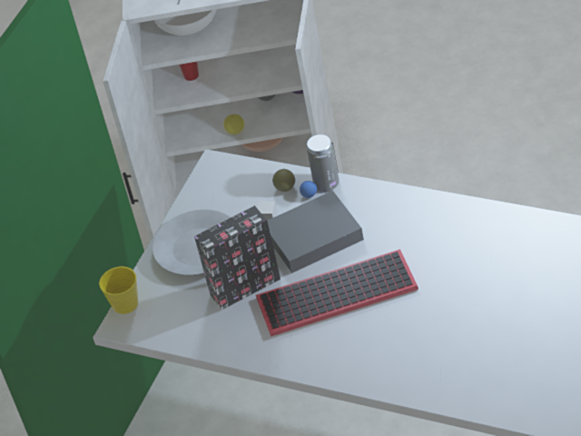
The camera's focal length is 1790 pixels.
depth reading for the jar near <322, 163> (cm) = 431
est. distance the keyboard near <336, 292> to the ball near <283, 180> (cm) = 38
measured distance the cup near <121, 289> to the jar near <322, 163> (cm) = 57
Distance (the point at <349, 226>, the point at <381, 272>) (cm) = 15
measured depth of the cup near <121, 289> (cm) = 423
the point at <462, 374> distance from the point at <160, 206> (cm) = 164
